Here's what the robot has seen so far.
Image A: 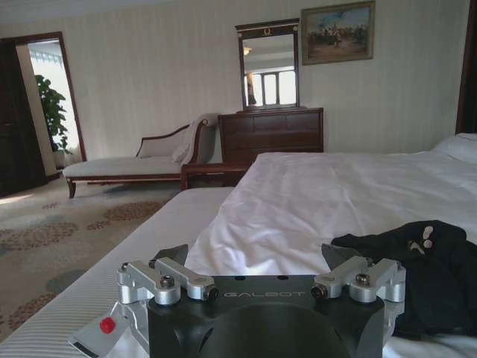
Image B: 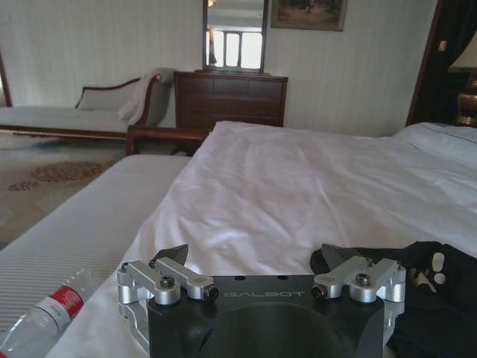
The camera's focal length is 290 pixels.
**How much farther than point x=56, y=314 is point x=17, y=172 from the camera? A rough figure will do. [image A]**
Roughly 325cm.

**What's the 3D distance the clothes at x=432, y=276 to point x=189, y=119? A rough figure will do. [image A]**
Around 369cm, point to point.

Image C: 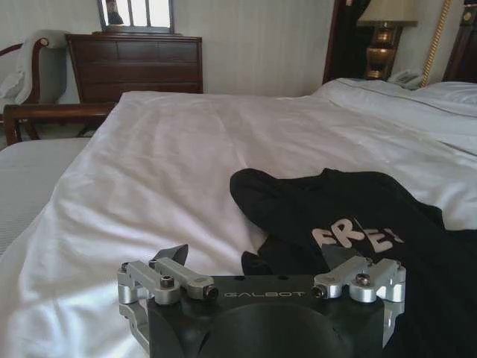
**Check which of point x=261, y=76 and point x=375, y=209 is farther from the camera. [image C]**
Point x=261, y=76 is further.

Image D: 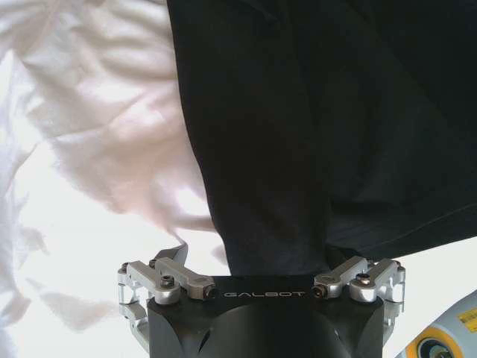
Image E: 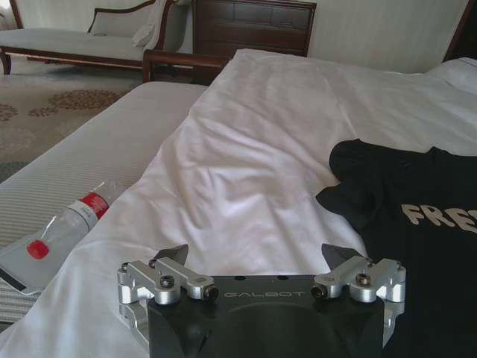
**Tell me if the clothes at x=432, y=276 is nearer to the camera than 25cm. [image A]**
No.

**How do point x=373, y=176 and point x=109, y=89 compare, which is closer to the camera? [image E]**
Point x=373, y=176 is nearer the lens.

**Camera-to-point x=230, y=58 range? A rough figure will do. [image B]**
It's roughly 331cm from the lens.

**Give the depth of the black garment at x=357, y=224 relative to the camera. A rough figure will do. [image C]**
The camera is 48cm from the black garment at x=357, y=224.

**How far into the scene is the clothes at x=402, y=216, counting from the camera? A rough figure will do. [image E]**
Roughly 39cm.

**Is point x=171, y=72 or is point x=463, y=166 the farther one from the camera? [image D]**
point x=171, y=72

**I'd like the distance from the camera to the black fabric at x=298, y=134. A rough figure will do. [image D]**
It's roughly 23cm from the lens.

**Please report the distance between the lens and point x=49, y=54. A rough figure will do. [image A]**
Maybe 406cm.

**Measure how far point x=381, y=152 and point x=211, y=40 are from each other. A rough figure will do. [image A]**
Estimated: 250cm.

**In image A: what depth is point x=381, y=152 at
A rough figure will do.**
Roughly 359cm.

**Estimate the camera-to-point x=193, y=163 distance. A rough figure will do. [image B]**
I'd say 102cm.

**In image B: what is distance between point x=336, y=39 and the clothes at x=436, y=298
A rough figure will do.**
349cm

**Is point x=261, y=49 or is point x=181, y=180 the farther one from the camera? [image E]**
I'd go with point x=261, y=49.

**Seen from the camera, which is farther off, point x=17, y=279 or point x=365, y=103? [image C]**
My answer is point x=365, y=103.

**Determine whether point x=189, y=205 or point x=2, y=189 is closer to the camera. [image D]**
That's point x=189, y=205.

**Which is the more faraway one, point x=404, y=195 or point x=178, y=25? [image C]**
The farther one is point x=178, y=25.

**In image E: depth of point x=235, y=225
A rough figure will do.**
It's 41cm away.

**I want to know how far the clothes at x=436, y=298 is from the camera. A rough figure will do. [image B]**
I'd estimate 35cm.

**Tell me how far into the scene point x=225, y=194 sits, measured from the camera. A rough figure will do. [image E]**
It's roughly 45cm from the lens.

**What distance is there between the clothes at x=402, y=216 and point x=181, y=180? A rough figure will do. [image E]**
Just about 32cm.

